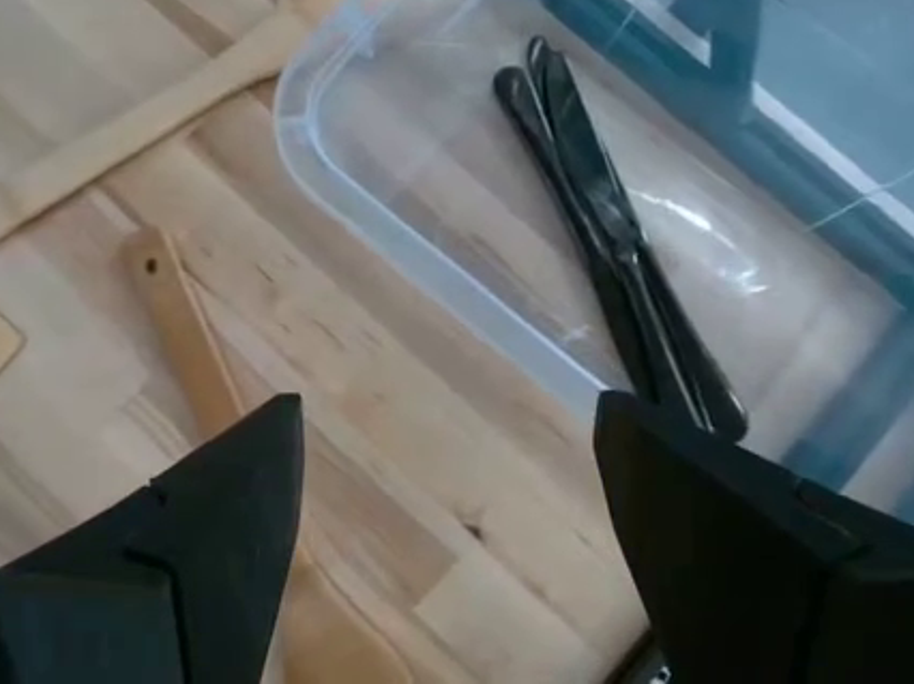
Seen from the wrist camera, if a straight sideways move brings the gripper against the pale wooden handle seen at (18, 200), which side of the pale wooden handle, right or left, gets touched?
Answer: Right.
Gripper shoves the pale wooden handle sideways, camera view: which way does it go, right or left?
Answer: Left.
